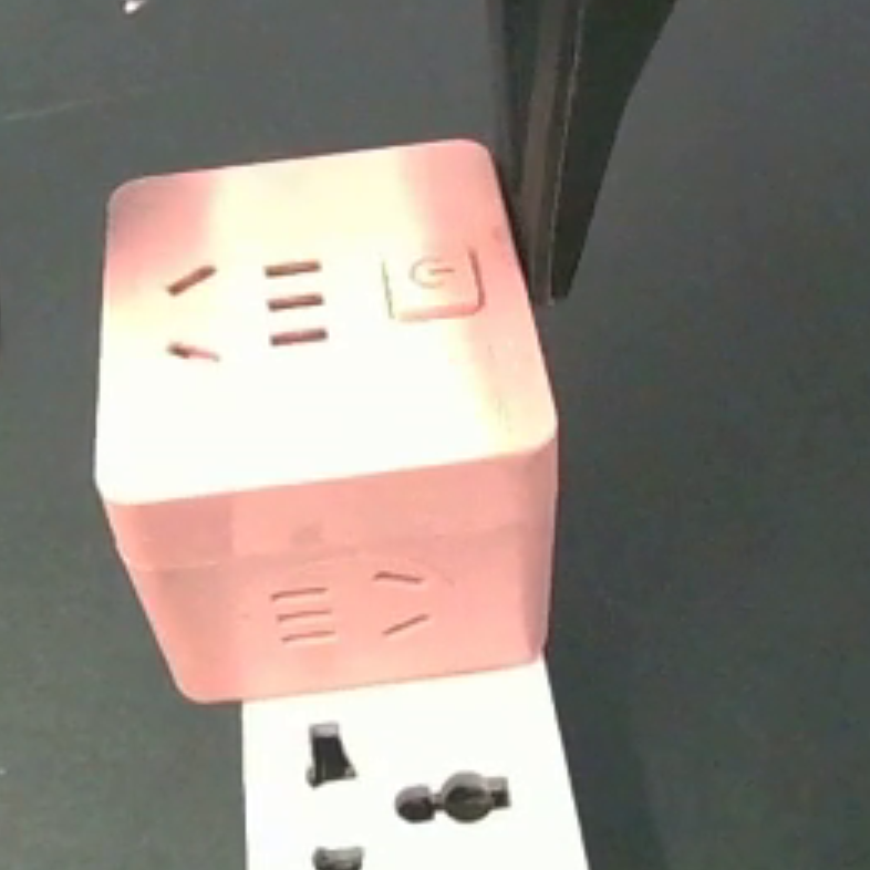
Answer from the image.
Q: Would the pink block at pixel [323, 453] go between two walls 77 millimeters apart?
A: yes
